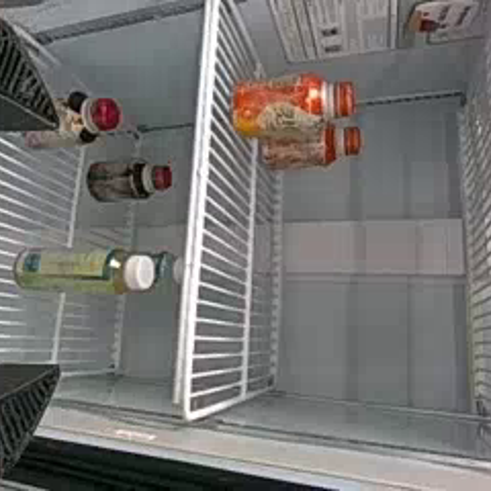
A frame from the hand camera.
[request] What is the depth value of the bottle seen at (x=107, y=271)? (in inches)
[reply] Approx. 20.3 inches
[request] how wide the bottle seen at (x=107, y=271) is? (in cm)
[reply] Approx. 4.5 centimeters
